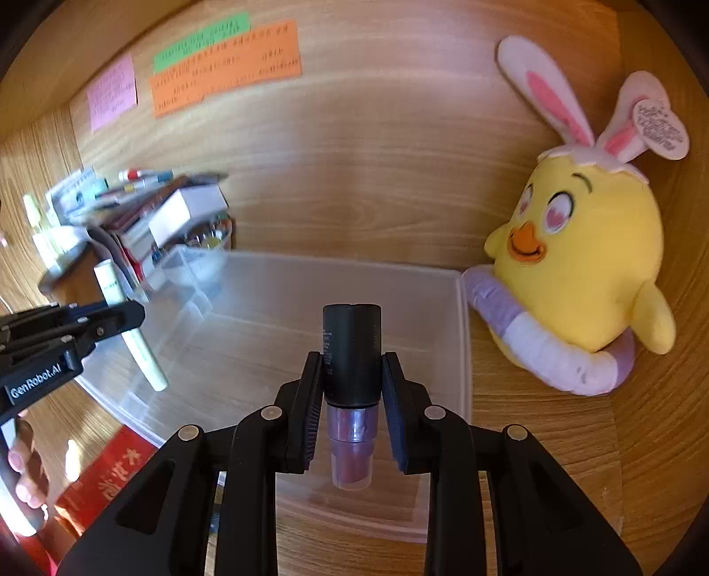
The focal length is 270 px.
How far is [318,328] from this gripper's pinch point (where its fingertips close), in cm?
12.0

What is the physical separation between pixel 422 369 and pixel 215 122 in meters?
0.33

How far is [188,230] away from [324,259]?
0.19 meters

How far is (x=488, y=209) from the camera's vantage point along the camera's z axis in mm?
247

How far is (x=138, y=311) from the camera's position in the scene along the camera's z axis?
142 mm

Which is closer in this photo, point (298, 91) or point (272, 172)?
point (298, 91)

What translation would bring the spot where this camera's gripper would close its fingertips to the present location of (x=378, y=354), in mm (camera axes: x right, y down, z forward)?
(11, -11, -19)

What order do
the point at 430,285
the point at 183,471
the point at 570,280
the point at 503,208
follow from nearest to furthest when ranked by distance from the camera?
the point at 183,471
the point at 570,280
the point at 430,285
the point at 503,208

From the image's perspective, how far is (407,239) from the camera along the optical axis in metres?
0.29

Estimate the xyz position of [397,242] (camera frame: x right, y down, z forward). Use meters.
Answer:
(0.053, -0.057, 0.299)

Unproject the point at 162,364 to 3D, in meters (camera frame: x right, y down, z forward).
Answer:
(-0.180, 0.069, 0.212)

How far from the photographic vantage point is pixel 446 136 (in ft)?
0.69

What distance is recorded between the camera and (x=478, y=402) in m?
0.18

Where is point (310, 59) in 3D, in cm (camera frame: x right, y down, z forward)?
(-3.6, -21.5, 18.1)

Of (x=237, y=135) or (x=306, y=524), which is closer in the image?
(x=306, y=524)

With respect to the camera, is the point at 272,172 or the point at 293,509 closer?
the point at 293,509

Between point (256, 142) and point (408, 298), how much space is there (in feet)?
0.73

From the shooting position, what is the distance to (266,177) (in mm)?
276

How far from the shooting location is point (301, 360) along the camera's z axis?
0.733 ft

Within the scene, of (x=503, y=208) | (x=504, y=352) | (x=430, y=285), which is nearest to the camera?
(x=504, y=352)

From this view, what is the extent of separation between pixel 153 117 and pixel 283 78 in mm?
197

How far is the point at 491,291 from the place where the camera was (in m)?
0.16

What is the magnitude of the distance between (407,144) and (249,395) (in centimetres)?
26.0

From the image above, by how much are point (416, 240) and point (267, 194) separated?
0.18 m

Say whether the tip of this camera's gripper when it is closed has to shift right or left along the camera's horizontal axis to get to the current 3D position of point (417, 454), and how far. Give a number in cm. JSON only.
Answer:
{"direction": "right", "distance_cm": 1.7}

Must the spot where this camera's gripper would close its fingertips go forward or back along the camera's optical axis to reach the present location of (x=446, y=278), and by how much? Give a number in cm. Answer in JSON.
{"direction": "forward", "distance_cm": 5.4}

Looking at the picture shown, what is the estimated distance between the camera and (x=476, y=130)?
19.8 centimetres
